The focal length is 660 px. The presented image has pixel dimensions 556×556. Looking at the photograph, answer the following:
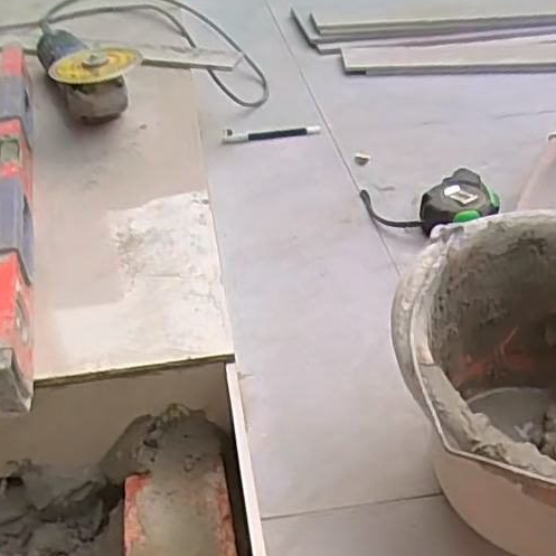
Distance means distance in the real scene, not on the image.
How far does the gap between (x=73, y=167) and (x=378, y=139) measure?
0.441 meters

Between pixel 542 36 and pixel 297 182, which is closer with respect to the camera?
pixel 297 182

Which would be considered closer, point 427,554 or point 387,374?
point 427,554

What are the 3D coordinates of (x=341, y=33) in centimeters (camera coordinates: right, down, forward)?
(10.9, -42.1, 113.9)

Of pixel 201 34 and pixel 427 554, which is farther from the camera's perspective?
pixel 201 34

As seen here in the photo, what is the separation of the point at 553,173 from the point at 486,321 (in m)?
0.319

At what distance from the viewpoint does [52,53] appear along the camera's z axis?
0.813m

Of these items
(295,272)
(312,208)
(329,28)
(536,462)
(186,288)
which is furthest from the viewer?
(329,28)

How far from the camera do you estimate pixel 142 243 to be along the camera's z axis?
1.972 feet

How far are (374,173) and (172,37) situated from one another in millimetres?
348

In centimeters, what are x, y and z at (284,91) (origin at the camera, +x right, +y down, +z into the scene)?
(1.0, -28.6, 101.4)

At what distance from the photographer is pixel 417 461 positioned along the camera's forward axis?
538mm

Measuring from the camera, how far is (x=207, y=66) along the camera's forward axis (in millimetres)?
871

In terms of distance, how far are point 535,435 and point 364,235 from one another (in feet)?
1.034

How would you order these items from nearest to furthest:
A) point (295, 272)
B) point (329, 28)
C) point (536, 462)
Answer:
point (536, 462) → point (295, 272) → point (329, 28)

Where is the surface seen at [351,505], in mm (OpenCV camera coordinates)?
(56, 173, 509)

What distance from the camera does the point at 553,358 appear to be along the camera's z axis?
0.550 metres

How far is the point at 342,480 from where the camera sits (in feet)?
1.721

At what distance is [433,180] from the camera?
84.0 cm

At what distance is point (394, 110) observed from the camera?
0.992 metres

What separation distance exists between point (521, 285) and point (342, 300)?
7.77 inches

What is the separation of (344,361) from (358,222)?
230 millimetres

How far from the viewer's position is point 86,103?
0.716 m
